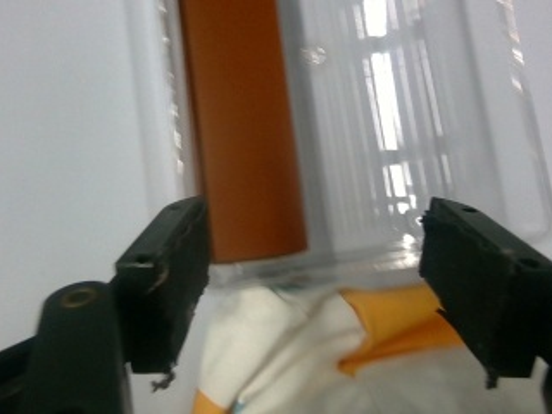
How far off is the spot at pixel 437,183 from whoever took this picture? 23.8 cm
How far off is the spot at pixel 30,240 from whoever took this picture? 22.7 cm
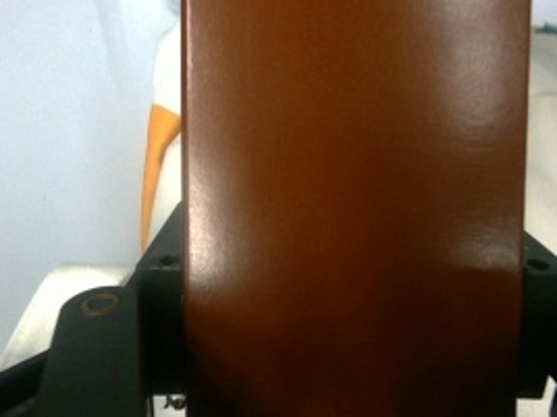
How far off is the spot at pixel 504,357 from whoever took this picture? 7.1 cm
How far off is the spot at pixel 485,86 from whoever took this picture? 6.8 cm
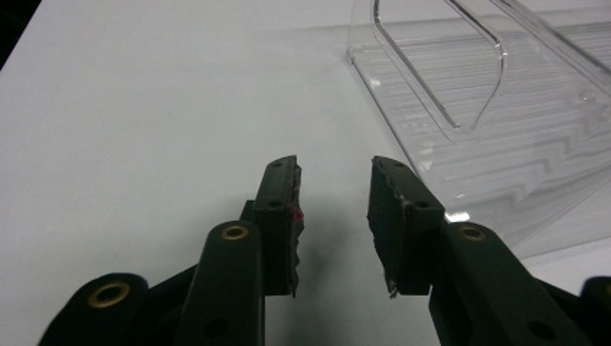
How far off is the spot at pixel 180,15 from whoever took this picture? 24.8 cm
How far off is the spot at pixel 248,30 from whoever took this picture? 24.0 cm
